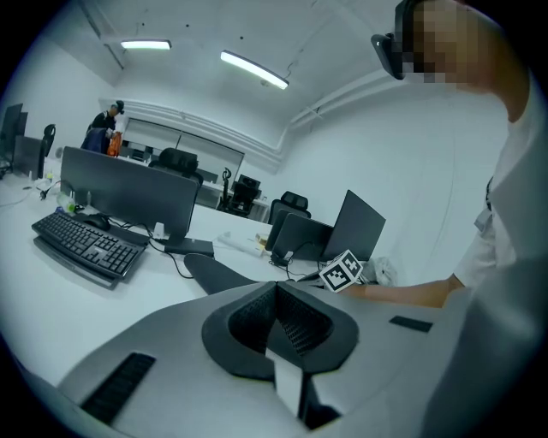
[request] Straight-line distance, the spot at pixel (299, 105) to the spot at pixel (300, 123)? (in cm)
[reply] approx 49 cm
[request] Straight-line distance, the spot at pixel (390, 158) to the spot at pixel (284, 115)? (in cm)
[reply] approx 300 cm
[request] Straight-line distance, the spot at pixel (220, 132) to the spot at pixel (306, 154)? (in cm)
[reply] approx 211 cm
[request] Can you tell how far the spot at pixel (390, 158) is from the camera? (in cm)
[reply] 106 cm or so.
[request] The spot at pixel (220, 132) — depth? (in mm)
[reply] Maybe 2642 mm.
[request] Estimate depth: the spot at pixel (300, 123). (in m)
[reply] About 2.54 m from the camera.
